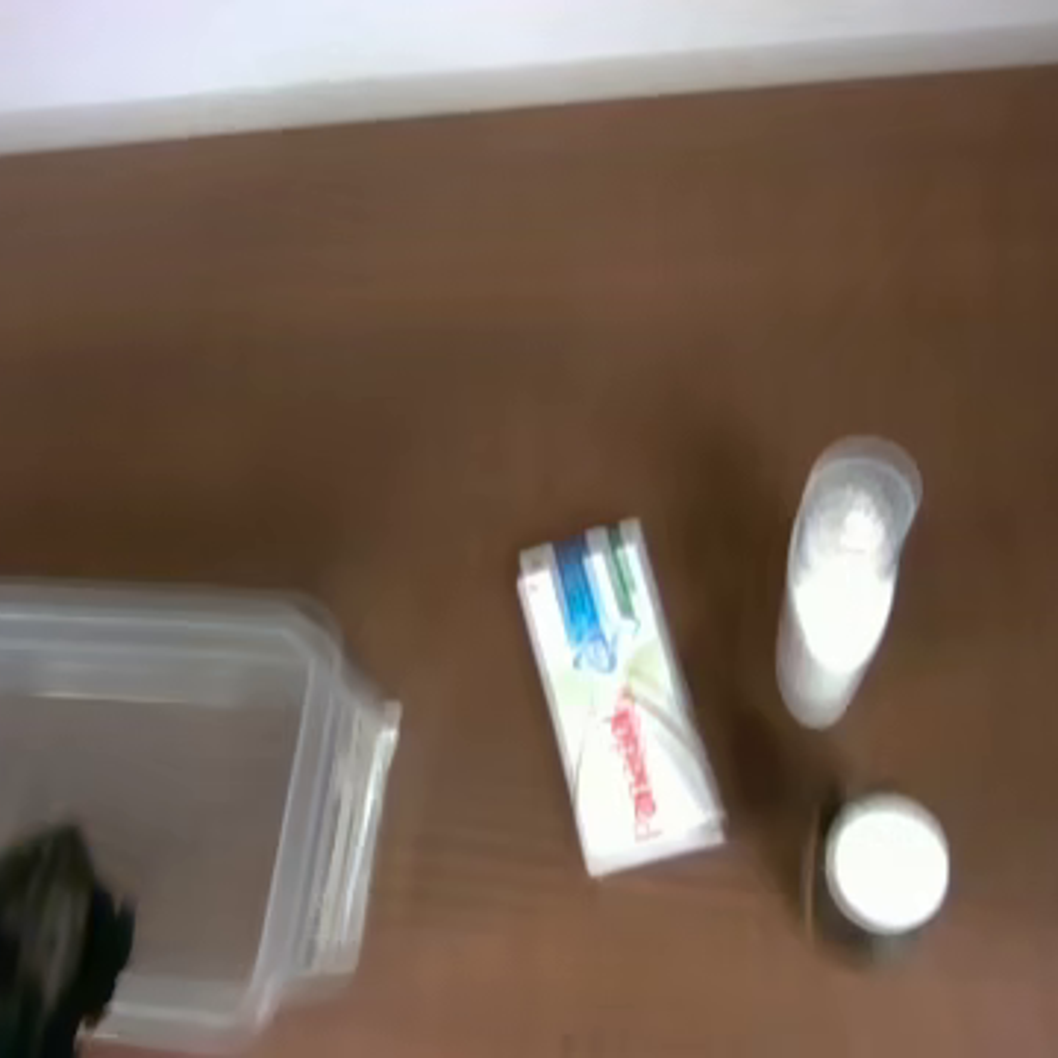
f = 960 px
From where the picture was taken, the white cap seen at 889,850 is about 10 inches away.
